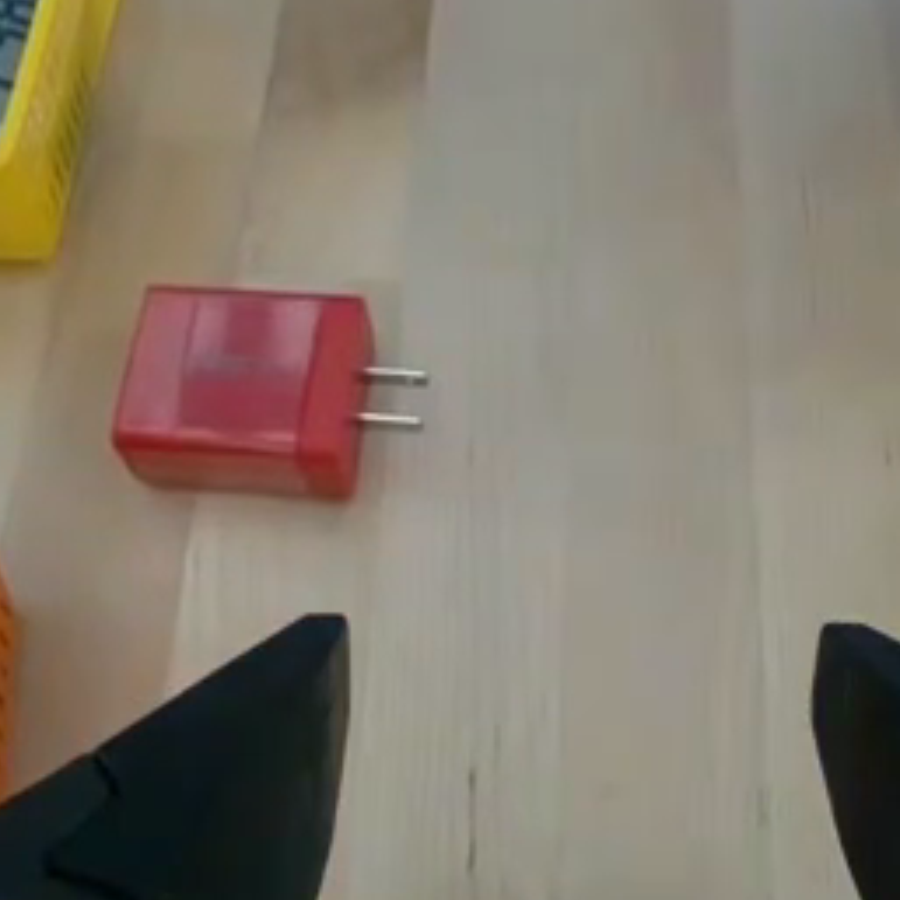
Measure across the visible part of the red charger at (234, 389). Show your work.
Real size ≈ 5.8 cm
Edges: (123, 381), (368, 399)
Apparent size = sqrt((368 - 123)^2 + (399 - 381)^2) = 246 px
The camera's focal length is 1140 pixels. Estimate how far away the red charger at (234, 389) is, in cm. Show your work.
Depth = focal length * real size / apparent size = 1140 * 5.8 / 246 = 26.9 cm
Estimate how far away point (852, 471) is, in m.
0.29
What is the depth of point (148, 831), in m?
0.06
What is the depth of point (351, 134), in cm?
33.4
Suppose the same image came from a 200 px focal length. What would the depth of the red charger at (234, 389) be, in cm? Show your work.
Depth = focal length * real size / apparent size = 200 * 5.8 / 246 = 4.7 cm
